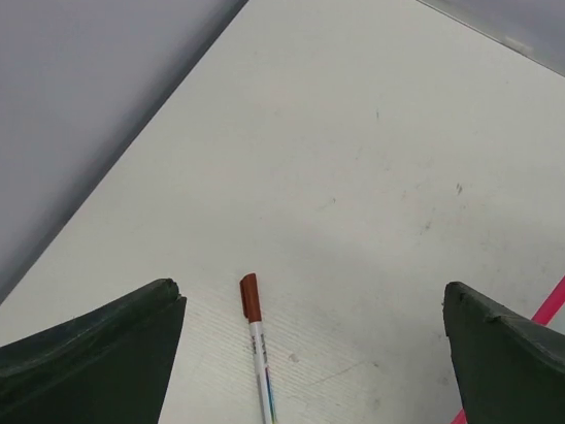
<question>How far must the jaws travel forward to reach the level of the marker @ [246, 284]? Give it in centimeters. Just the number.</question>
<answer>13.1</answer>
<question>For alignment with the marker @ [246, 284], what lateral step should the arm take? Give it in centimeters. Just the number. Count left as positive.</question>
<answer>+6.4</answer>
